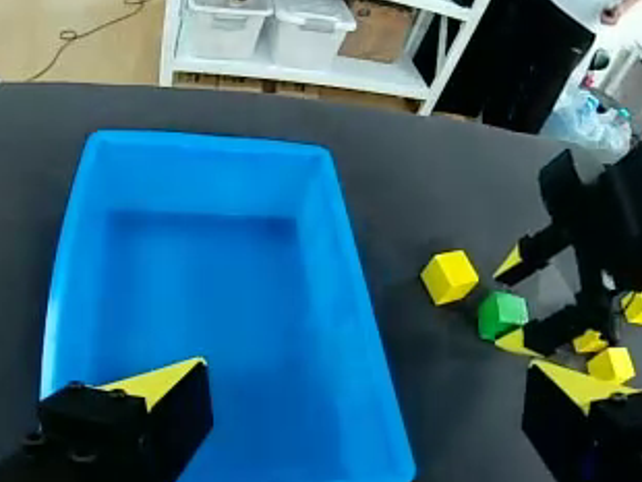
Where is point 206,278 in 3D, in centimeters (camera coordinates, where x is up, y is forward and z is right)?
(-2.6, 29.4, -7.9)

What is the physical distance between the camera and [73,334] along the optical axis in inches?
7.94

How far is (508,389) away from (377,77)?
158.6 cm

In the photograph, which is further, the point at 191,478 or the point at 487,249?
the point at 487,249

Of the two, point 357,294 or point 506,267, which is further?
point 506,267

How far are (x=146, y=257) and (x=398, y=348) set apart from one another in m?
0.190

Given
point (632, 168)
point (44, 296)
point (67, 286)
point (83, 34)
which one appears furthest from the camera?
point (83, 34)

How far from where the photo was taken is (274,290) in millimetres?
305

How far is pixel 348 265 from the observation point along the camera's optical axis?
0.250 meters

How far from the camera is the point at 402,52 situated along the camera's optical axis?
5.911 feet

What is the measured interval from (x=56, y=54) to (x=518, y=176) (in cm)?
184.0

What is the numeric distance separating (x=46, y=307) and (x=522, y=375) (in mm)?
358

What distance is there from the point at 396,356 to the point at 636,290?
17.5 centimetres

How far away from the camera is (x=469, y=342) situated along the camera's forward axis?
0.325m

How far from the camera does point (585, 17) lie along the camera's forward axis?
3.785 feet

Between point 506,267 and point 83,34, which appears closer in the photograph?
point 506,267

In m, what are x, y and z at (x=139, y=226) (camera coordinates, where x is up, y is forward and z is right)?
(0.009, 0.302, -0.134)

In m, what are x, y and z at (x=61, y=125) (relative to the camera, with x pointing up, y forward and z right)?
(0.100, 0.339, -0.241)

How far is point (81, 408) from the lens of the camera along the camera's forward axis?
0.072 m

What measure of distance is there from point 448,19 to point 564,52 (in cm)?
55.7

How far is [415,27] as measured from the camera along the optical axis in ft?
5.654

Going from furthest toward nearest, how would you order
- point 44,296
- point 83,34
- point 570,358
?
1. point 83,34
2. point 570,358
3. point 44,296

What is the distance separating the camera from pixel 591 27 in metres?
1.177
